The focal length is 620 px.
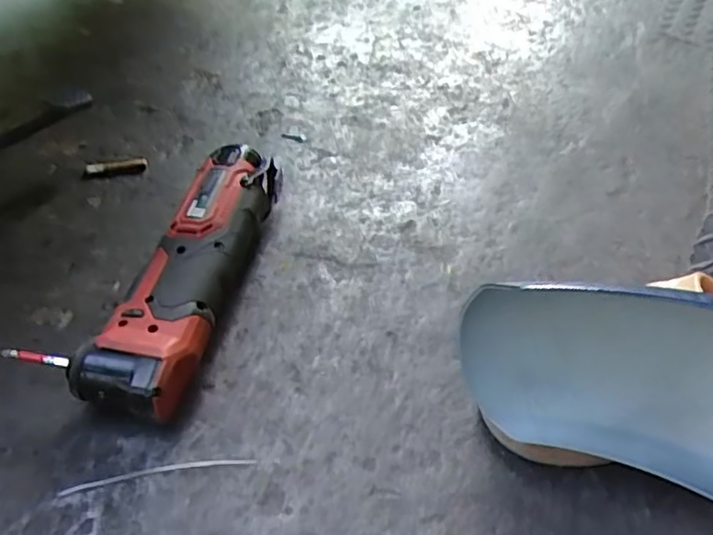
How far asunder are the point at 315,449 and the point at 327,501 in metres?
0.034

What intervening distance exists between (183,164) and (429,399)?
1.010 ft

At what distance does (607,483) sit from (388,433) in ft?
0.457

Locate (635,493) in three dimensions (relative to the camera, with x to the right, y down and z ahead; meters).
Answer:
(0.171, 0.138, 0.374)

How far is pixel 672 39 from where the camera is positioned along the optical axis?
0.786 metres

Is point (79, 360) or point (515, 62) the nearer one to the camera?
point (79, 360)

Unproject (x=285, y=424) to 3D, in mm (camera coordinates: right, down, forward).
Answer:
(-45, 100, 402)

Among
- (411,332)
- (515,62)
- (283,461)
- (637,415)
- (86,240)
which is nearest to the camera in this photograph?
(637,415)

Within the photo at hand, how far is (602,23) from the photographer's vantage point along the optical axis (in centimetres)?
80.6

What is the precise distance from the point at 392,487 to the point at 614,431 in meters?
0.134

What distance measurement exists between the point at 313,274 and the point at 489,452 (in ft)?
0.607

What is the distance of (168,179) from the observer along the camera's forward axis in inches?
21.61

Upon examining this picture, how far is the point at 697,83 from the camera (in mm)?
715

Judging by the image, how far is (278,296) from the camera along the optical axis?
0.470 meters

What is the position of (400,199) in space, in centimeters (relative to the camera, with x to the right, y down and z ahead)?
(3.8, -5.9, 54.0)

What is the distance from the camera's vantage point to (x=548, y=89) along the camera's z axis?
0.678m

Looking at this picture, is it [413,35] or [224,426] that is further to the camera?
[413,35]

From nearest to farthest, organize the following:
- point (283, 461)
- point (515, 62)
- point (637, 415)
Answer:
1. point (637, 415)
2. point (283, 461)
3. point (515, 62)

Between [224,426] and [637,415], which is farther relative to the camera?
[224,426]

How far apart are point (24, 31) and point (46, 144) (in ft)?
0.689

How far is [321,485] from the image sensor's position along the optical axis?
377 millimetres

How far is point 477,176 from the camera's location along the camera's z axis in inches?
22.37

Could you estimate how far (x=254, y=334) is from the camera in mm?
448
